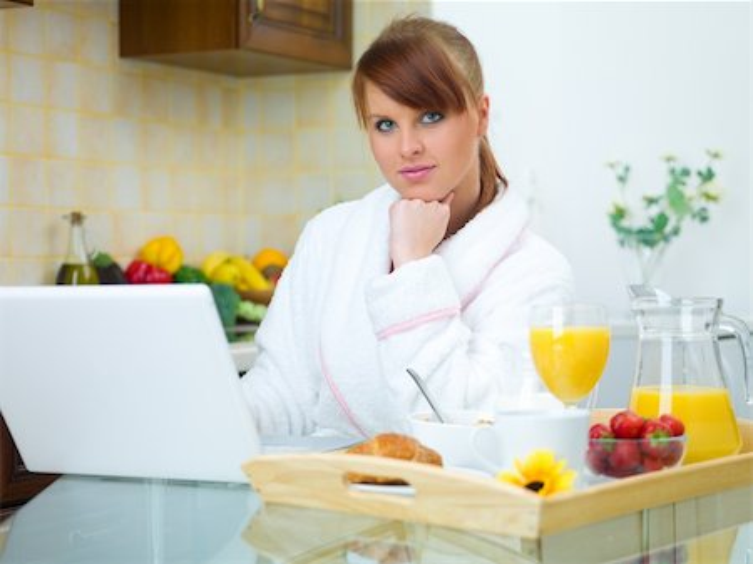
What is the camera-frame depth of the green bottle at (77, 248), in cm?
361.8
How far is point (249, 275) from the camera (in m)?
4.071
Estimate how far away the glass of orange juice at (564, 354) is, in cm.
181.4
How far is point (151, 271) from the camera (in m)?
3.802
